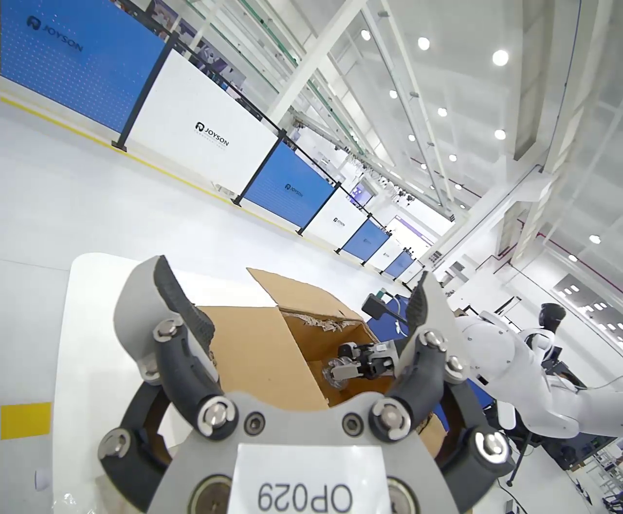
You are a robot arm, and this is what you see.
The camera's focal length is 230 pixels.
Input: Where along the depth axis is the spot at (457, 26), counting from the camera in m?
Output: 4.12 m
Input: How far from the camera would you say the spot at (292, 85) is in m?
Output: 2.74 m
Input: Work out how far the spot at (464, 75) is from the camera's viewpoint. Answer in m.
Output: 5.11 m
